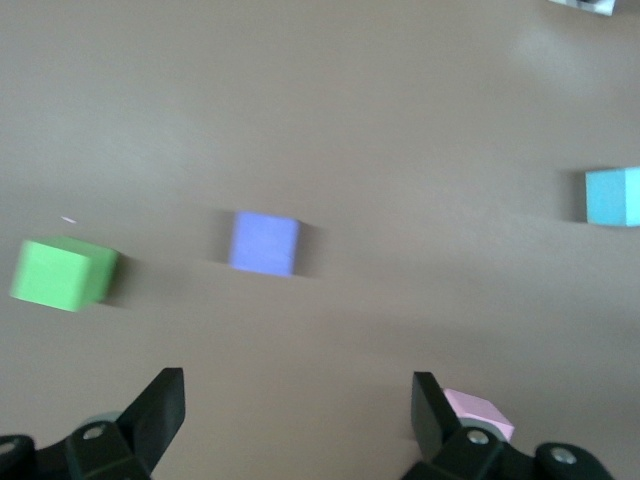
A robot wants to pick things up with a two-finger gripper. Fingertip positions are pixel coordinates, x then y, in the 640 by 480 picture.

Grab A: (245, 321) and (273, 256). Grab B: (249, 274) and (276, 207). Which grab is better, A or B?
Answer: B

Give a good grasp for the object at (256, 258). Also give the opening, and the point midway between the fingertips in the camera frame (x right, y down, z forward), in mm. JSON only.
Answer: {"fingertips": [[229, 235], [303, 247]], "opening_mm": 81, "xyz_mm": [-61, -3, 421]}

